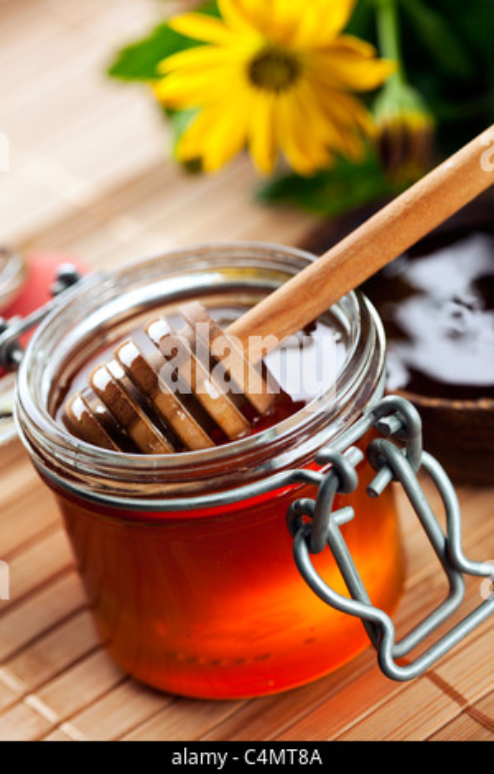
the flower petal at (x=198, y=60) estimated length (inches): 0.9
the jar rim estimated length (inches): 3.3
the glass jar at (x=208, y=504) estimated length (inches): 4.0
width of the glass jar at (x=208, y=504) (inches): 2.7
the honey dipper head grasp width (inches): 1.2
